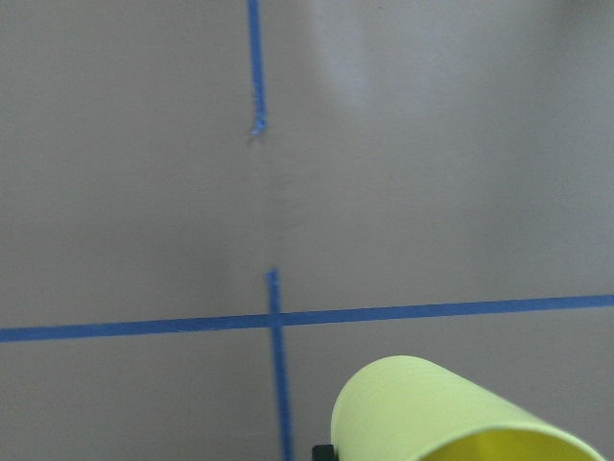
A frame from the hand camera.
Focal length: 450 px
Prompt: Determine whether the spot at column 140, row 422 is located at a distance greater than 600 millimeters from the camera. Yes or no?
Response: no

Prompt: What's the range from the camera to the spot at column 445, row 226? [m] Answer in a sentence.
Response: The distance from the camera to the spot at column 445, row 226 is 0.380 meters.

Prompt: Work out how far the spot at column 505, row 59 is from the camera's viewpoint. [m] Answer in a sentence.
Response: The spot at column 505, row 59 has a depth from the camera of 0.418 meters.

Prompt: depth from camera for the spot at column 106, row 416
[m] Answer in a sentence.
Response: From where the picture was taken, the spot at column 106, row 416 is about 0.323 meters away.

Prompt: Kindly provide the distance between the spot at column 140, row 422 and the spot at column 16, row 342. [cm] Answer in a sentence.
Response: A string stretched from the spot at column 140, row 422 to the spot at column 16, row 342 would measure 10.9 centimeters.

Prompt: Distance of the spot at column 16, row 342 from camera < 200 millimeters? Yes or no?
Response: no

